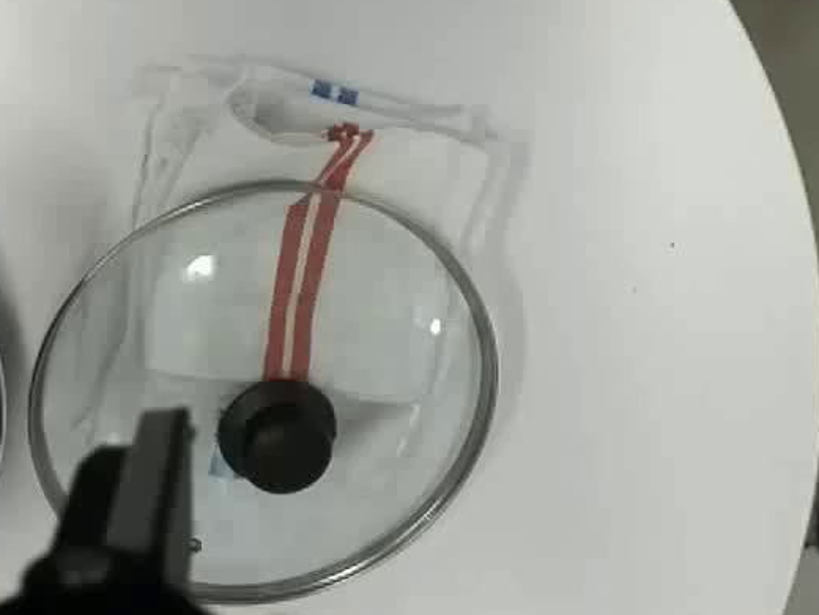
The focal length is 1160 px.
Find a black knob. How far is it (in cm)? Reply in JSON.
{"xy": [279, 423], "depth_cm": 58.0}
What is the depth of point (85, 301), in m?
0.595
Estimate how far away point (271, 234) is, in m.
0.585
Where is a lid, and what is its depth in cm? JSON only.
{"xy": [279, 313], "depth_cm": 59.5}
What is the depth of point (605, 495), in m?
0.704
